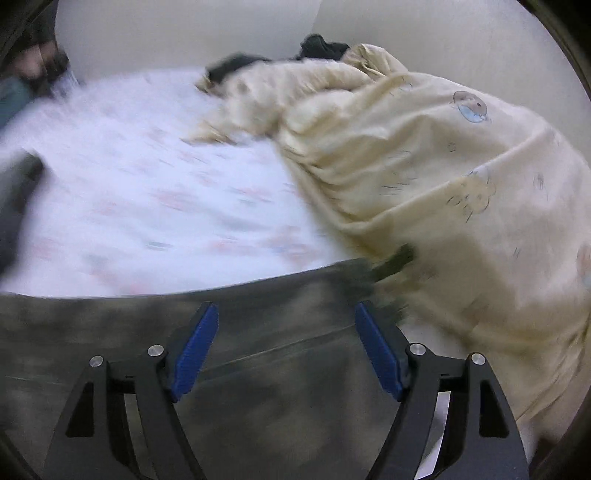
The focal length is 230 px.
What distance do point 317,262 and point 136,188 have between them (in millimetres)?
273

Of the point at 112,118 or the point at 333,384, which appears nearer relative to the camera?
the point at 333,384

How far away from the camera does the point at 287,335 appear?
19.7cm

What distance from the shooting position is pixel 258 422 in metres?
0.14

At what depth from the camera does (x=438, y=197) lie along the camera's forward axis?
182mm

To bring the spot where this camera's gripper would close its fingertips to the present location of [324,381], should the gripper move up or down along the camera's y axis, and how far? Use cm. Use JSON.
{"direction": "down", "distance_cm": 8.5}

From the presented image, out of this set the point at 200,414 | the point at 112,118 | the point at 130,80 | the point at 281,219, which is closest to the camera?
the point at 200,414

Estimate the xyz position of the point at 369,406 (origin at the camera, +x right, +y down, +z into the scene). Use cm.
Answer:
(7.8, 15.1, 16.4)

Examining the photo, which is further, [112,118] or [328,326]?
[112,118]

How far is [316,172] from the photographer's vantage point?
0.36m

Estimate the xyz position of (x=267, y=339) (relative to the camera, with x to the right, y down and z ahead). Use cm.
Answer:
(-1.7, 8.3, 19.0)

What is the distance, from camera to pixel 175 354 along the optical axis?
6.9cm

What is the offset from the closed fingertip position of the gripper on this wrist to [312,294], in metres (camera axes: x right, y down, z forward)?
(0.025, 0.013, 0.102)

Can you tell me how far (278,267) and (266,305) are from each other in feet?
0.17

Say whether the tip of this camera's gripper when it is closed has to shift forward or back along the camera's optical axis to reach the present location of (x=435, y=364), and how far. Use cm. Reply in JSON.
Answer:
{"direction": "back", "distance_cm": 7.1}

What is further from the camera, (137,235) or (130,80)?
(130,80)

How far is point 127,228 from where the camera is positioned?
0.739 ft

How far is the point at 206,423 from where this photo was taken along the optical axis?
0.13m

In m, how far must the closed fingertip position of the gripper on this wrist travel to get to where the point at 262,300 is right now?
0.09

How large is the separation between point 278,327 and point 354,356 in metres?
0.08

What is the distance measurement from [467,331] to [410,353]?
233mm

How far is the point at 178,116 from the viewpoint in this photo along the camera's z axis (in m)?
0.46

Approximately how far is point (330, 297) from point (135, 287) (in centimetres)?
20.3

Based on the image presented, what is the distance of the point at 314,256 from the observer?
0.27 meters

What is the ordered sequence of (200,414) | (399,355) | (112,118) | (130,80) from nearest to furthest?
(399,355) < (200,414) < (112,118) < (130,80)

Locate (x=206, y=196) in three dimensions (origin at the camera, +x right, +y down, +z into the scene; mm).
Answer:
(-110, -68, 293)
